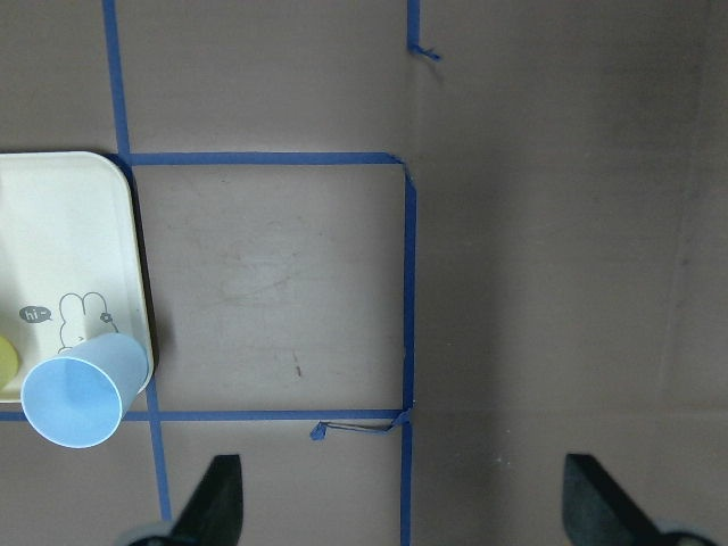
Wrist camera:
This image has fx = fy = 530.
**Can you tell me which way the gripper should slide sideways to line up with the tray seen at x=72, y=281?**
left

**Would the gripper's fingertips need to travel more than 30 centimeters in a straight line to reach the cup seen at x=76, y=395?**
Yes.

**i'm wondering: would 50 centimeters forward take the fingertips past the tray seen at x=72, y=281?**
Yes.

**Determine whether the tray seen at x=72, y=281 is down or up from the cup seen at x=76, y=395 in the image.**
up

